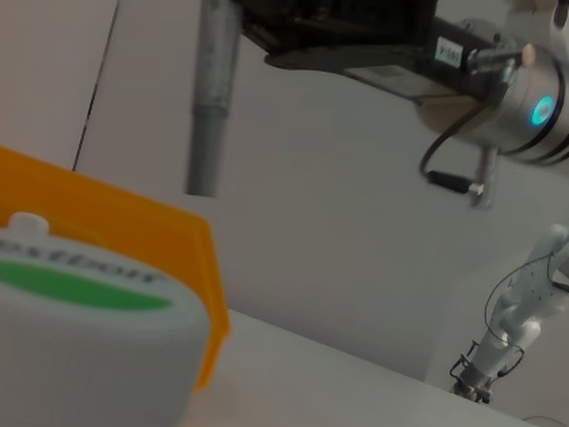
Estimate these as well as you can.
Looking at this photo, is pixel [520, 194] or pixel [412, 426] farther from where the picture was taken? pixel [520, 194]
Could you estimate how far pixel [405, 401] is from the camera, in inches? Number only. 26.6
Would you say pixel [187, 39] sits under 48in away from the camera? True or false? true
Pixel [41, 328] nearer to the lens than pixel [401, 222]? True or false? true
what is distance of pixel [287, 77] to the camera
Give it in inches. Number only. 31.2
